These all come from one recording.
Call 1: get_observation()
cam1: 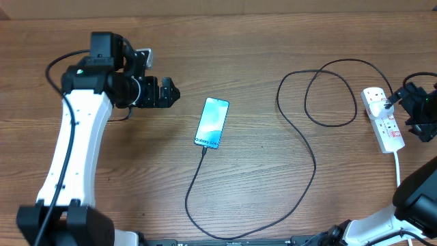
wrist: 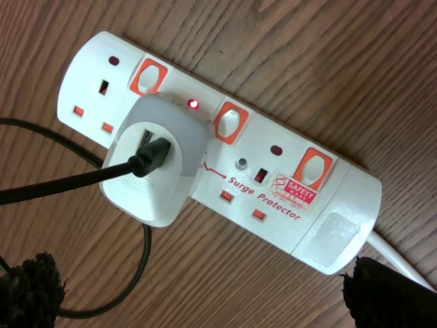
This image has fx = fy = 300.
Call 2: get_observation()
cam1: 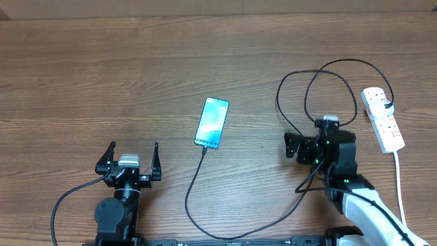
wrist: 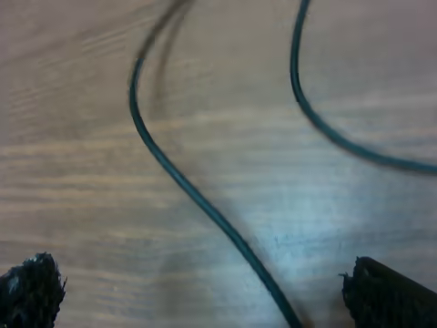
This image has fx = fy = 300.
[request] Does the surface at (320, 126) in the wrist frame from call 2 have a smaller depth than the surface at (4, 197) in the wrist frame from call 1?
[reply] No
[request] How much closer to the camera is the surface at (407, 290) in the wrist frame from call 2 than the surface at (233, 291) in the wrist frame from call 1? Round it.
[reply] 6 inches
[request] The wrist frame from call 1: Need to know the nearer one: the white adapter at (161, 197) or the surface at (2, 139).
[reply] The white adapter at (161, 197)
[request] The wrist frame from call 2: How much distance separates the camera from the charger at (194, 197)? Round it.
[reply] 6 inches
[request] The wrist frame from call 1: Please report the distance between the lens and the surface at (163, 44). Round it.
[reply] 7 inches
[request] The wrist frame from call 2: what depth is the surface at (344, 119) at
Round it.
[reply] 6 inches
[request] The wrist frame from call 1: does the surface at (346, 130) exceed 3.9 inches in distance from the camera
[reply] Yes
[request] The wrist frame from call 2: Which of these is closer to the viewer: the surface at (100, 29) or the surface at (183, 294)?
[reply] The surface at (183, 294)
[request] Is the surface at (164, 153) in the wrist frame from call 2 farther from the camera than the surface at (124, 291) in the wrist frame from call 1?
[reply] No
